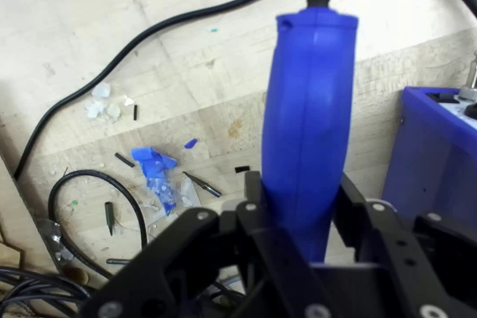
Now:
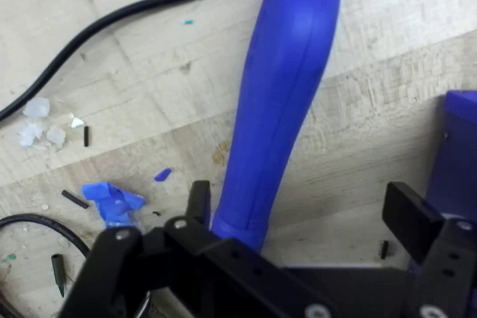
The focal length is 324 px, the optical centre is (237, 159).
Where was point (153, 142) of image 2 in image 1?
[184, 118]
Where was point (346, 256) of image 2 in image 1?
hidden
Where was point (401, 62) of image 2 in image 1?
[371, 63]
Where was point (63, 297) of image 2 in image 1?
[111, 235]
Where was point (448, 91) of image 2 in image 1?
[405, 87]
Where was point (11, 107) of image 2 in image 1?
[83, 89]
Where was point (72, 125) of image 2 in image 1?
[125, 104]
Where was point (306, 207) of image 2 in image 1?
hidden
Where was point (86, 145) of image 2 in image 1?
[135, 119]
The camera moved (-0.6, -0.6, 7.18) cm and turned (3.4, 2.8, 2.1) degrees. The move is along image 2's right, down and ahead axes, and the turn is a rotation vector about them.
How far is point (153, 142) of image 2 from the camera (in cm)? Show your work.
Same point in image 1: (184, 118)
Lens distortion: small
Corrected for the turn = (184, 118) rotated by (-3.4, -2.8, -2.1) degrees = (167, 139)
Shift in x = 167 - 153 = 14 px
Pixels from centre = 167 - 237 = -70 px
Depth = (focal length * move right - pixels from centre * move ahead) / shift = (324 * (-0.6) - (-70) * 7.18) / 14 = (-194.4 - (-502.6)) / 14 = 308.2 / 14 = 22.0 cm
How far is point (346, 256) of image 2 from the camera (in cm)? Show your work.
Same point in image 1: hidden, so can't triangulate
Estimated depth ~ 24.3 cm
